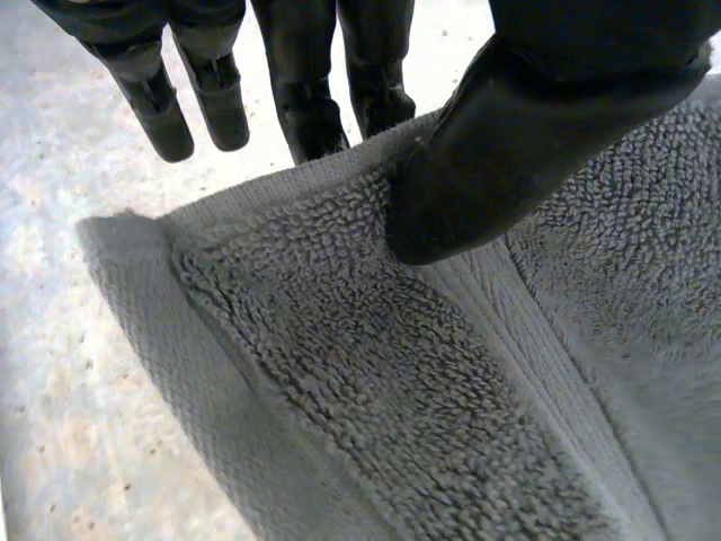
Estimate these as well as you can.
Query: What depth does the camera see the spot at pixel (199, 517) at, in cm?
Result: 44.3
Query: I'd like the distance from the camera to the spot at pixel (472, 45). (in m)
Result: 0.831
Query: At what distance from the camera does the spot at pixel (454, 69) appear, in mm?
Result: 800
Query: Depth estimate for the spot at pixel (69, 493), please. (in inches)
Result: 17.7
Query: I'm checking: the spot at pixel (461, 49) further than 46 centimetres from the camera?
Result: Yes.
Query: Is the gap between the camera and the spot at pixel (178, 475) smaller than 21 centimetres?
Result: No.
